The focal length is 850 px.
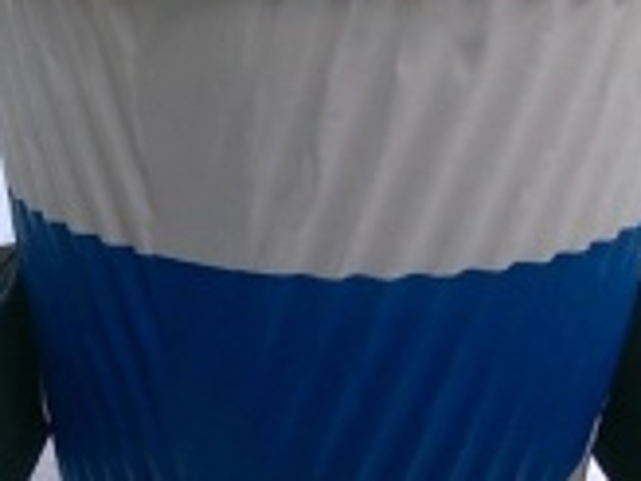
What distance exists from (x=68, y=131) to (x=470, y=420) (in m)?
0.038

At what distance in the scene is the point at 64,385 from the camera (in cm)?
7.8

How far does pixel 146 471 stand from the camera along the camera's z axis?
72mm

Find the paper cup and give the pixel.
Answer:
(338,353)

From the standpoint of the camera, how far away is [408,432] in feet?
0.214

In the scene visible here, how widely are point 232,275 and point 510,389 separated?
24mm

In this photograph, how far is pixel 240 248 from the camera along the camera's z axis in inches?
2.35

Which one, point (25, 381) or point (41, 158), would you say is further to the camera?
point (25, 381)

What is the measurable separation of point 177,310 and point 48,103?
0.060 ft

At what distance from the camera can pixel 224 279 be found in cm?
6.1

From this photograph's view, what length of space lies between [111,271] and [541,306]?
0.033m

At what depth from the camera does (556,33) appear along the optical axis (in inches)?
2.18

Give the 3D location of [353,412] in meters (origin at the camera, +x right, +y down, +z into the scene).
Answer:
(0.002, 0.013, 0.064)

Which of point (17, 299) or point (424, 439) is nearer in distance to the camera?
point (424, 439)

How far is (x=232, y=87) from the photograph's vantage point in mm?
55

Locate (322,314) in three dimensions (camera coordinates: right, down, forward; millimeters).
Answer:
(0, 5, 61)

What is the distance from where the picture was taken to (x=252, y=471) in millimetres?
67
